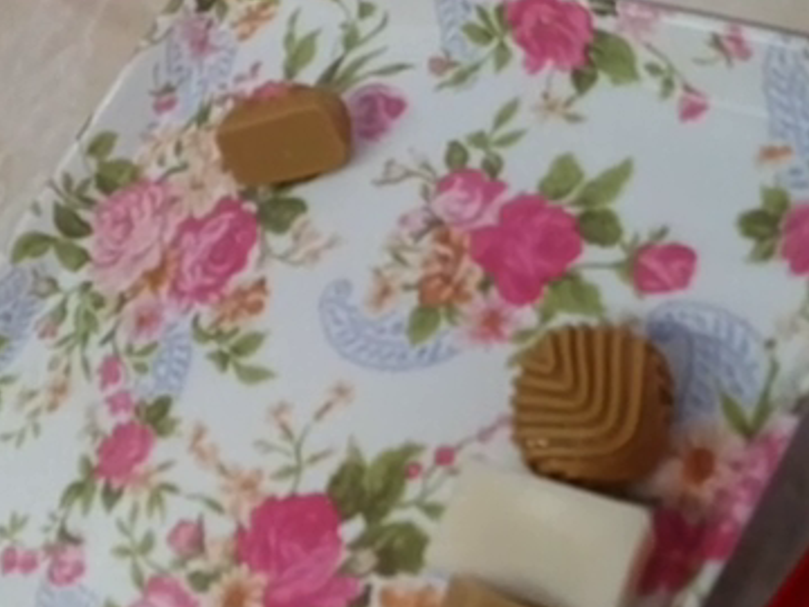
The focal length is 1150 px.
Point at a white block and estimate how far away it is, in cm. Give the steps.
Position in the image: (565, 549)
Edge pixels: (520, 600), (564, 484)
Span in the image = sqrt((564 - 520)^2 + (600 - 484)^2) = 124 px
Physical span: about 2.1 cm
Distance = focal length * physical span / span in the image = 1150 * 2.1 / 124 = 19.5 cm
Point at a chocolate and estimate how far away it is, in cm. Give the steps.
Position in the image: (594, 385)
Edge pixels: (592, 327), (592, 484)
Span in the image = 484 - 327 = 157 px
Physical span: about 2.8 cm
Distance = focal length * physical span / span in the image = 1150 * 2.8 / 157 = 20.5 cm
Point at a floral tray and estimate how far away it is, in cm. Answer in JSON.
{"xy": [140, 520], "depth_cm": 25.6}
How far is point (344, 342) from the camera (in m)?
0.250
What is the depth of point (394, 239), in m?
0.257
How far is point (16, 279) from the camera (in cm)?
31.6
